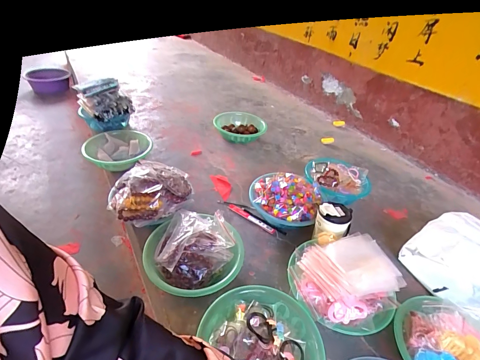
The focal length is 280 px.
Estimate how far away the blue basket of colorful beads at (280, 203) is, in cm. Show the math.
Edges: (249, 199), (321, 199)
True size ≈ 22.3 cm
Apparent size = 321 − 249 = 72 px
Distance from the camera = focal length × true size ÷ apparent size = 280 × 22.3 ÷ 72 = 86.7 cm
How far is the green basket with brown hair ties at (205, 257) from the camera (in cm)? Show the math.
Edges: (142, 253), (244, 253)
True size ≈ 25.3 cm
Apparent size = 244 − 142 = 102 px
Distance from the camera = focal length × true size ÷ apparent size = 280 × 25.3 ÷ 102 = 69.5 cm
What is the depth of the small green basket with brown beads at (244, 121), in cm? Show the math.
Edges: (213, 125), (267, 125)
True size ≈ 24.7 cm
Apparent size = 267 − 213 = 54 px
Distance from the camera = focal length × true size ÷ apparent size = 280 × 24.7 ÷ 54 = 128.1 cm
